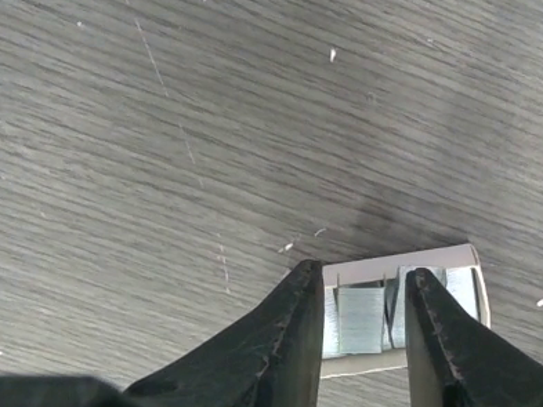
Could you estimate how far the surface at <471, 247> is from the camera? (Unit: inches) 6 in.
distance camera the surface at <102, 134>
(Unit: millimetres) 170 mm.
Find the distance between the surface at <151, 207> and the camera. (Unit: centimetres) 18 cm.
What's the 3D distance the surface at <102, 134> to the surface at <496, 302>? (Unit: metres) 0.12 m.
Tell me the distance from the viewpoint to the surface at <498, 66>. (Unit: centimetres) 15 cm.
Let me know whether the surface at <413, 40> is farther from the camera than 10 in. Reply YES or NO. NO.
